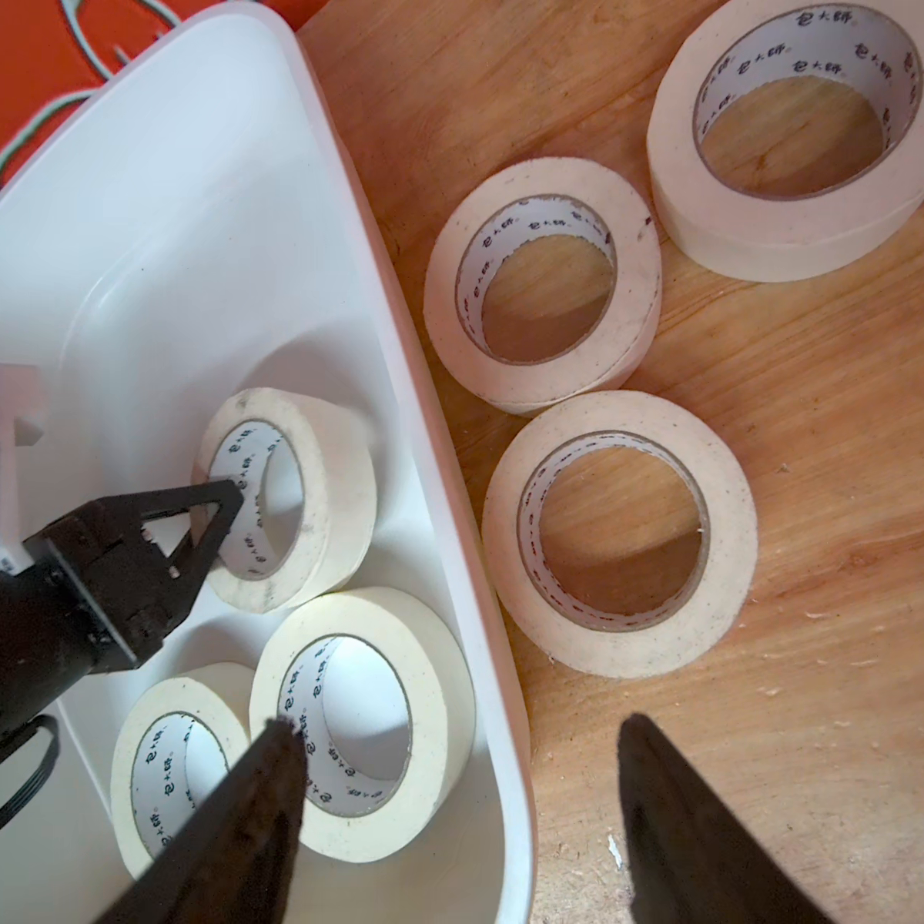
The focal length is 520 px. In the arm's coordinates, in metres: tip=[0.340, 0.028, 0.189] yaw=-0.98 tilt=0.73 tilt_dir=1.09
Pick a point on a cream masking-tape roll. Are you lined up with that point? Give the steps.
Cream masking-tape roll: at (906, 49)
Where the gripper would land, going straight down: (589, 635)
Error right in the image ~ 0.133 m
Error up in the image ~ 0.220 m
Image right, in the arm's axes = (cos(yaw), sin(yaw)) = (cos(-0.98), sin(-0.98)) = (0.557, -0.830)
Image up, in the arm's axes = (-sin(yaw), cos(yaw)) = (0.830, 0.557)
Move = error right * image right + error up * image up = 0.133 * (0.557, -0.830) + 0.220 * (0.830, 0.557) = (0.257, 0.012) m
Target = tip + move = (0.340, 0.028) + (0.257, 0.012) = (0.597, 0.040) m
Distance to move = sqrt(0.257**2 + 0.012**2) = 0.257 m
Lined up (within 0.02 m)? 0.257 >= 0.02, so no
